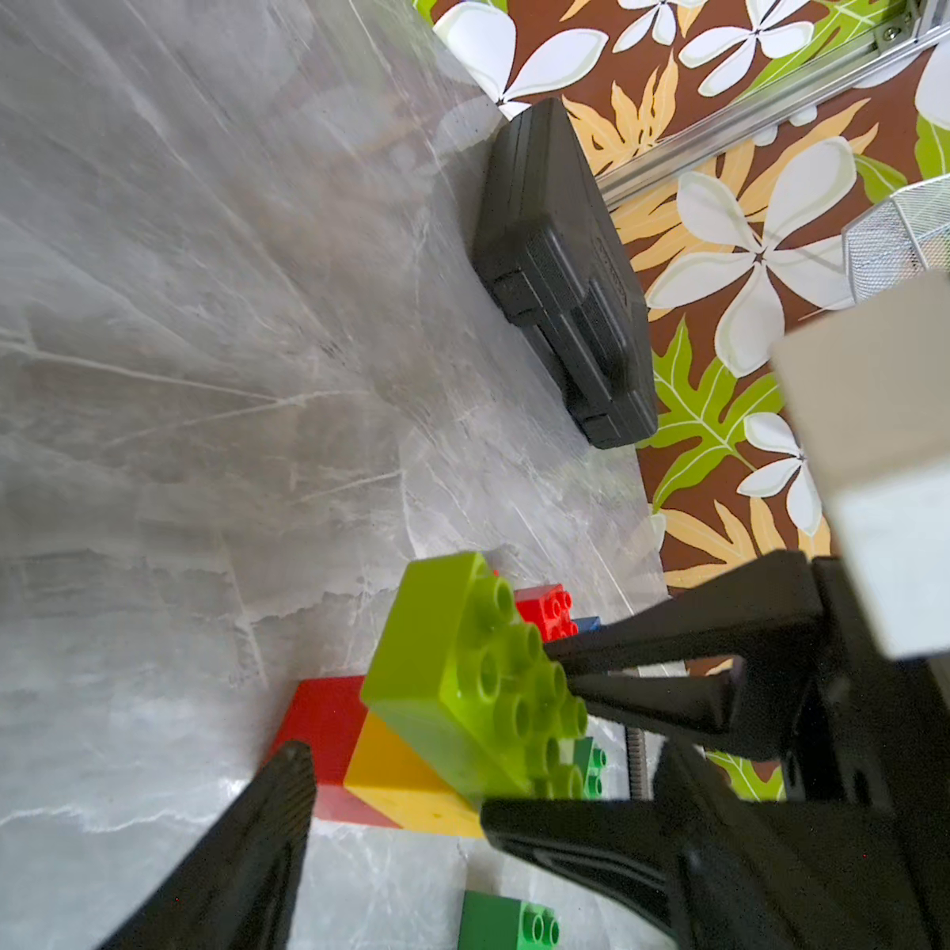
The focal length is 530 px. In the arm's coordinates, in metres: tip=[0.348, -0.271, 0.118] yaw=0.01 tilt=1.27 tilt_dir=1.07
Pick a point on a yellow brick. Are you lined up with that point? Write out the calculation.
Yellow brick: pixel (389, 777)
Going straight down, the gripper lands at: (484, 771)
Gap right in the picture ≈ 0.027 m (measured in the arm's xy plane; from this camera angle, the point appears left of the landing spot)
Gap up in the picture ≈ 0.001 m
Picture right, in the arm's axes = (cos(yaw), sin(yaw)) = (cos(0.01), sin(0.01)) = (1.000, 0.010)
Picture up, in the arm's axes = (-sin(yaw), cos(yaw)) = (-0.010, 1.000)
Move = gap right × picture right + gap up × picture up = 0.027 × (1.000, 0.010) + 0.001 × (-0.010, 1.000) = (0.027, 0.001) m
Goal = tip + move = (0.348, -0.271) + (0.027, 0.001) = (0.375, -0.270) m
Length of the move = √(0.027² + 0.001²) = 0.027 m
Lined up (within 0.02 m)? 0.027 ≥ 0.02, so no
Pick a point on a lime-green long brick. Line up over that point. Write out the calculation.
Lime-green long brick: pixel (464, 684)
Going straight down, the gripper lands at: (484, 771)
Gap right in the picture ≈ -0.003 m
Gap up in the picture ≈ 0.014 m
Picture right, in the arm's axes = (cos(yaw), sin(yaw)) = (cos(0.01), sin(0.01)) = (1.000, 0.010)
Picture up, in the arm's axes = (-sin(yaw), cos(yaw)) = (-0.010, 1.000)
Move = gap right × picture right + gap up × picture up = -0.003 × (1.000, 0.010) + 0.014 × (-0.010, 1.000) = (-0.003, 0.014) m
Goal = tip + move = (0.348, -0.271) + (-0.003, 0.014) = (0.345, -0.257) m
Length of the move = √((-0.003)² + 0.014²) = 0.014 m
Lined up to begin with (within 0.02 m)? 0.014 < 0.02, so yes
